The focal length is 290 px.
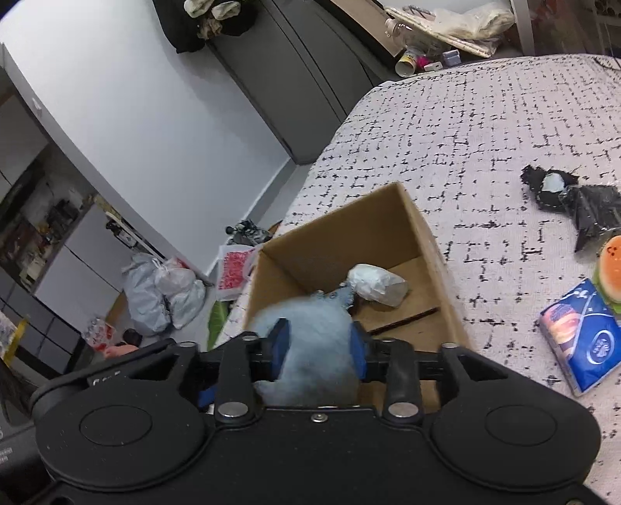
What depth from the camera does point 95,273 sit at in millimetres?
1748

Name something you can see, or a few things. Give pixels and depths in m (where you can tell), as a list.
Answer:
- bed (485, 128): 0.339 m
- box (349, 233): 0.265 m
- blue tissue pack (582, 342)
- small blue soft toy (314, 349): 0.141 m
- burger squishy (611, 268)

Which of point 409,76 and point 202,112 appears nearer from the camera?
point 409,76

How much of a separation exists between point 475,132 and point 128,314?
2193 mm

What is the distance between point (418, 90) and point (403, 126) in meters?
0.158

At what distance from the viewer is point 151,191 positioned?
1091 mm

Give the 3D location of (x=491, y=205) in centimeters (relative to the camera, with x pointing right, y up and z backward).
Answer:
(18.4, 5.5, -26.7)

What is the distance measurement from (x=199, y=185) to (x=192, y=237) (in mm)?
249

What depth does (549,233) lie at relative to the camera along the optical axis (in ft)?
0.675

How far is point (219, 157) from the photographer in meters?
1.341

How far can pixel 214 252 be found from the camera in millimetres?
1347

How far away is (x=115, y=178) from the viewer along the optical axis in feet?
3.139

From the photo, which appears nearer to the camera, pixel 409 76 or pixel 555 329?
pixel 555 329

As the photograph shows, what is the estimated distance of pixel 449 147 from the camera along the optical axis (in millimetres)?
359

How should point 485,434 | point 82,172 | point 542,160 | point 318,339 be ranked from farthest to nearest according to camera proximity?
1. point 82,172
2. point 542,160
3. point 318,339
4. point 485,434

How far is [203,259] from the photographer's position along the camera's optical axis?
1.309m

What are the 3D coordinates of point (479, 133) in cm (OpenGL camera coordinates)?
(23.0, 17.7, -34.2)

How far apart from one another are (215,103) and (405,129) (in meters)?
1.219
